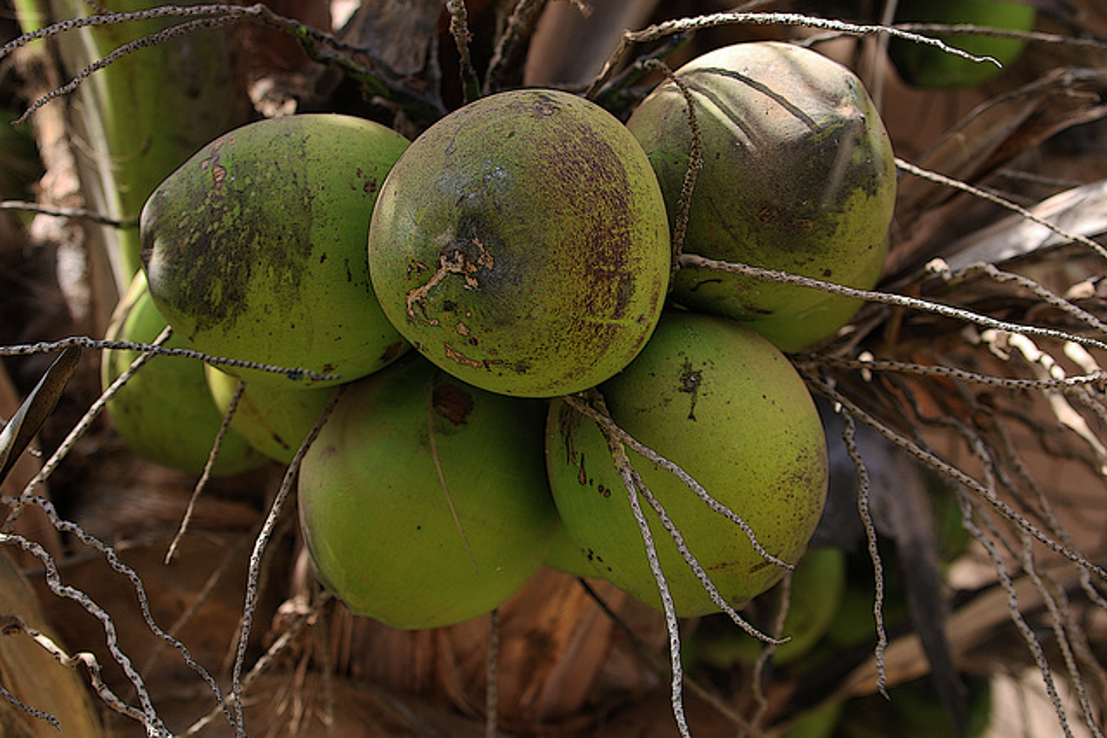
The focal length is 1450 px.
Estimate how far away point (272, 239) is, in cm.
86.2
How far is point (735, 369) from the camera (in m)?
0.873
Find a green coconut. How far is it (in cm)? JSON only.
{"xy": [775, 184], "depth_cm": 86.6}
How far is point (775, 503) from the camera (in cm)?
86.6
